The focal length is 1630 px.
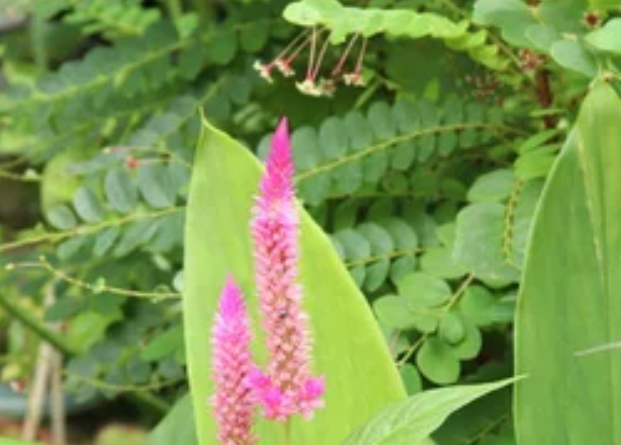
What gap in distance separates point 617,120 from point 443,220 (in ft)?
0.81

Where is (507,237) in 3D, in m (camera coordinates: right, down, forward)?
(0.09, 0.01, 0.78)

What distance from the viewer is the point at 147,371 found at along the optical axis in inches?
39.3

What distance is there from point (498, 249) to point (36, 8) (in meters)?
0.51

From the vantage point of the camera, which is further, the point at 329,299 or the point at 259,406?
the point at 329,299

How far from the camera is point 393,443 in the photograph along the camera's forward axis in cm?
59

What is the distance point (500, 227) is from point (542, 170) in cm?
3

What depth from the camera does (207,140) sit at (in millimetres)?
743

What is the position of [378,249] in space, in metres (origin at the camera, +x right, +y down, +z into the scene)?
(0.04, 0.01, 0.87)

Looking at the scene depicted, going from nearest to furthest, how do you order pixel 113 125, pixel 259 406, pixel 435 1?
1. pixel 259 406
2. pixel 435 1
3. pixel 113 125

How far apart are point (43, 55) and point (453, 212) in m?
0.73

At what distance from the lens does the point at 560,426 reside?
27.3 inches

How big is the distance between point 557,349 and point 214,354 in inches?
7.6

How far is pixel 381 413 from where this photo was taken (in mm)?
599

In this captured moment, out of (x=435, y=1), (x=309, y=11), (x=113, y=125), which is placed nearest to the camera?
(x=309, y=11)

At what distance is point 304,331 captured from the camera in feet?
1.81

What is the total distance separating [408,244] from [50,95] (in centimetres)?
30

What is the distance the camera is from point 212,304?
28.7 inches

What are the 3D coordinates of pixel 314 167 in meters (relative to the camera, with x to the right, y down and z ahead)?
(0.00, -0.03, 0.87)

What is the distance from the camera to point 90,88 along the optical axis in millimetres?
1049

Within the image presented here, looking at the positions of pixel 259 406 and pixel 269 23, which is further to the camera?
pixel 269 23

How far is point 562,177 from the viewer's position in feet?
2.23

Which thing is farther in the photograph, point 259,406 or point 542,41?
point 542,41
